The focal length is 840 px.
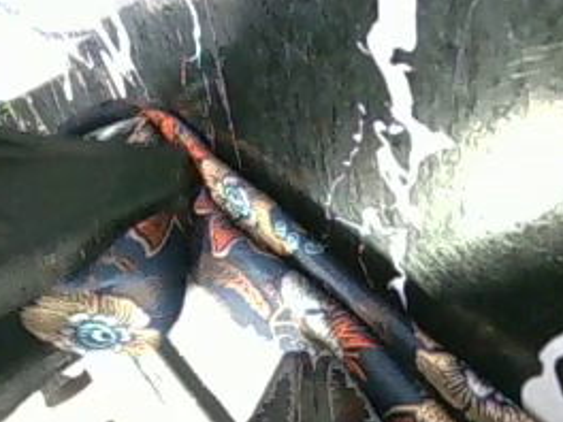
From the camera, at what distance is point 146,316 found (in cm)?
16.9

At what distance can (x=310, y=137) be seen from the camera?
0.118 metres

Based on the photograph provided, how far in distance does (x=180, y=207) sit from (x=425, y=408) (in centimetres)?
6.9

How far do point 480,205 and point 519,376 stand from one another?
25 millimetres

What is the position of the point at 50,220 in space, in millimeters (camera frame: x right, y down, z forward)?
(-41, 2, 151)

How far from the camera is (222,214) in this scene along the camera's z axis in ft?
0.509

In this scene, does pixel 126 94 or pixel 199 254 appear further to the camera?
pixel 126 94

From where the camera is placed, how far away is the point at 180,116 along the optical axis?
165 mm

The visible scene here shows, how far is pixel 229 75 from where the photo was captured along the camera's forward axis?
0.133 metres

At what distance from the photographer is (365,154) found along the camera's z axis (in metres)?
0.106

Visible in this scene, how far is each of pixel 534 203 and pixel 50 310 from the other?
11.1 centimetres

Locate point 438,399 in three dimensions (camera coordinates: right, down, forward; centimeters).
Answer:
(2.2, 2.6, 11.4)

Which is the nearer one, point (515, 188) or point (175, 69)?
point (515, 188)

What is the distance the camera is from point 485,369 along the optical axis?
0.354 feet

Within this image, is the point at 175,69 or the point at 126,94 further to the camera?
the point at 126,94

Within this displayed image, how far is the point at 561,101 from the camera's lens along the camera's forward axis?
0.070 meters

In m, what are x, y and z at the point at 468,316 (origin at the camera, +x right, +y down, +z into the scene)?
(0.024, 0.013, 0.105)

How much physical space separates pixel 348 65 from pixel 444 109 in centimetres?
1.7

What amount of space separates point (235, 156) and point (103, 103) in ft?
0.227

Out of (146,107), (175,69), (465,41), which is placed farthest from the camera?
(146,107)

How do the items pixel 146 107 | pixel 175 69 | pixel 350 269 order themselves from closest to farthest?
1. pixel 350 269
2. pixel 175 69
3. pixel 146 107

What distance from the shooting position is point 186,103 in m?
0.158

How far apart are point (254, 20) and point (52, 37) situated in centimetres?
12.7
